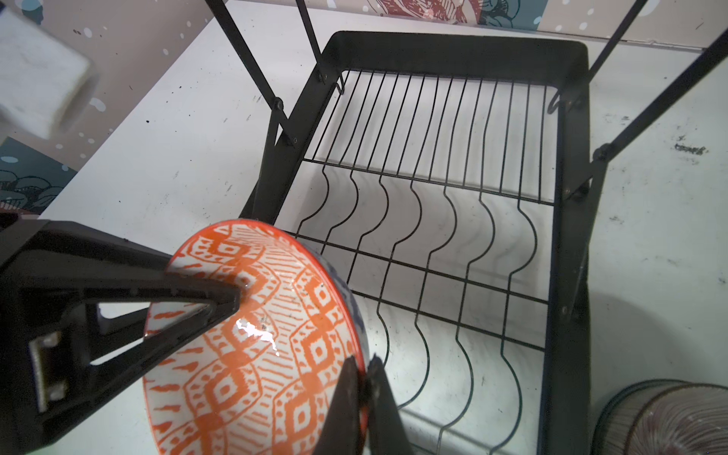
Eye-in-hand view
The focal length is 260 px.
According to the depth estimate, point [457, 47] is 0.29 meters from the camera.
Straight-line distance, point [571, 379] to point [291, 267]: 0.19 meters.
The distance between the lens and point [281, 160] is 0.27 meters.
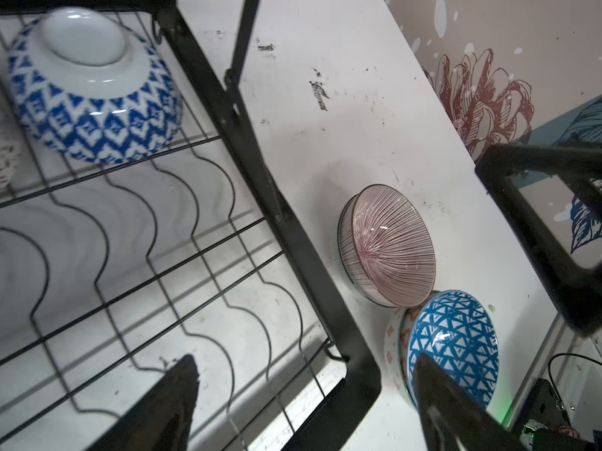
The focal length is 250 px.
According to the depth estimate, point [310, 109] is 0.35 meters from the camera.
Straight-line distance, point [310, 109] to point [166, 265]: 0.26 meters.
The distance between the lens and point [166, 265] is 0.21 meters.
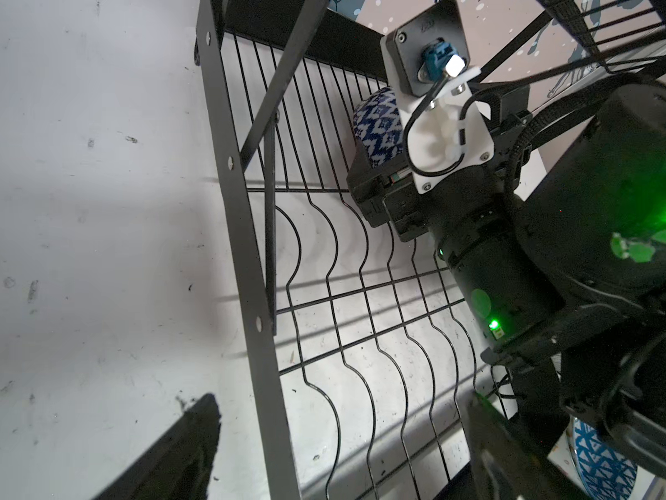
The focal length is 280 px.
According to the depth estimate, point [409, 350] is 0.27 meters from the camera.
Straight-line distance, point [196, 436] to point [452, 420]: 0.27 meters.
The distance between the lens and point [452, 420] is 0.28 meters.
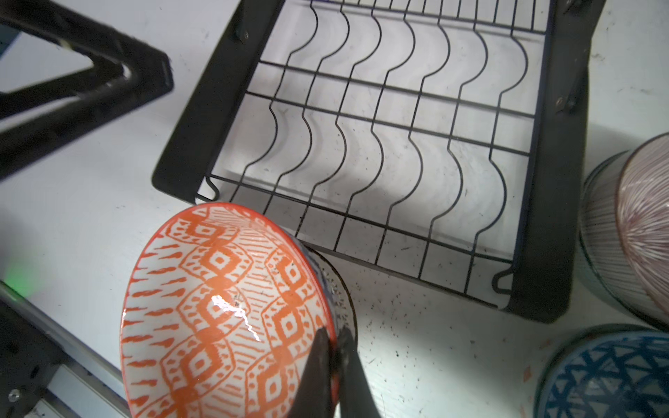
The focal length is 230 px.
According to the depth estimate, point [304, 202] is 0.22 meters from the camera.
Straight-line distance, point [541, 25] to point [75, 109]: 0.35 meters.
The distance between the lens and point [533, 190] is 0.19 meters.
